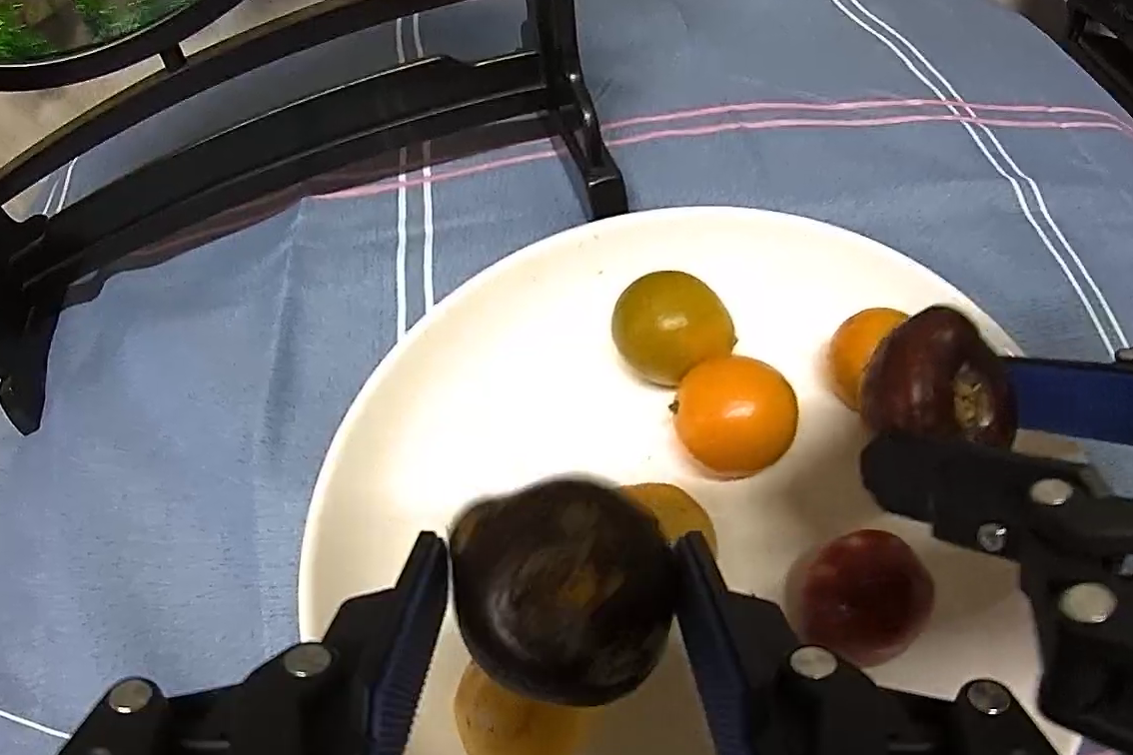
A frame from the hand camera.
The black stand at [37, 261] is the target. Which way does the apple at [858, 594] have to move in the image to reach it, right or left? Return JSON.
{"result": "left"}
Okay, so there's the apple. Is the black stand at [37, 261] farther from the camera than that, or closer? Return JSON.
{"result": "farther"}
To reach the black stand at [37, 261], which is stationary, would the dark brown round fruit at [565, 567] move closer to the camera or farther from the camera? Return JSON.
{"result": "farther"}
